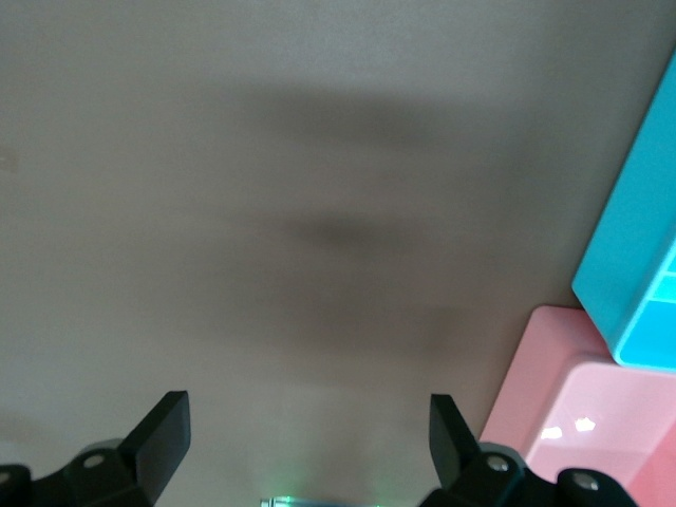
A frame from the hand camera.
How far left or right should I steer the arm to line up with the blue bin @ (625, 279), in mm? 243 mm right, roughly.
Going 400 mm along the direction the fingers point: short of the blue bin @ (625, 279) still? No
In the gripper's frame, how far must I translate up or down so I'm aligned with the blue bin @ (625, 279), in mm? Move 21 mm up.
